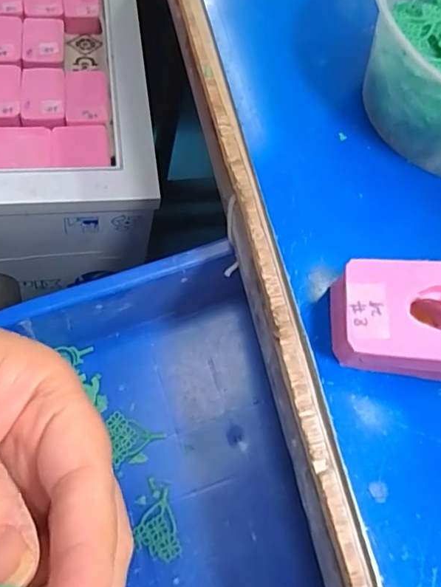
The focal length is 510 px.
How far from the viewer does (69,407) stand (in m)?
0.149

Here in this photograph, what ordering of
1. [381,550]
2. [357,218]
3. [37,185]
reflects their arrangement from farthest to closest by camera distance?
1. [37,185]
2. [357,218]
3. [381,550]

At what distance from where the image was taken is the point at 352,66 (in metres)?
0.352

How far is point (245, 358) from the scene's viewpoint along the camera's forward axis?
39.7 centimetres

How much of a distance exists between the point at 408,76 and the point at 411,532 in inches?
8.71

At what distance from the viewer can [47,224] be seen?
46.9 centimetres

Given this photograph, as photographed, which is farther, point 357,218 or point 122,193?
point 122,193

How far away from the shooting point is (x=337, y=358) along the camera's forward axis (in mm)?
261

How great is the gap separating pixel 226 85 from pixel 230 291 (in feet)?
0.527

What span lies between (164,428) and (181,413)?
0.016 m

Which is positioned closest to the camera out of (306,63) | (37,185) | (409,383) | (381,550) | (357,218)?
(381,550)

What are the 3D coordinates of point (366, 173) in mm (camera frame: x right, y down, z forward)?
(88, -77, 313)

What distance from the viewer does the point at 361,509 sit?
239mm

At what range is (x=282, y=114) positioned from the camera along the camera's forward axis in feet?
1.050

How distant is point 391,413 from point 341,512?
5.0 centimetres

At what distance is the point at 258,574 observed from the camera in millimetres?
353

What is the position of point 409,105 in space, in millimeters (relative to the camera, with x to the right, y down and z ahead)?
(107, -111, 288)

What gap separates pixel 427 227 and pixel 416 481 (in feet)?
0.455

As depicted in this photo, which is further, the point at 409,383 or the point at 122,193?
the point at 122,193

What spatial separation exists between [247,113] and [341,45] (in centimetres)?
11.0

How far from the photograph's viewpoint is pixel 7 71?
0.495 metres

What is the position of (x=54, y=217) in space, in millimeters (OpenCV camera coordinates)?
(-157, -75, 458)

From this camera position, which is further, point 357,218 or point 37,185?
point 37,185
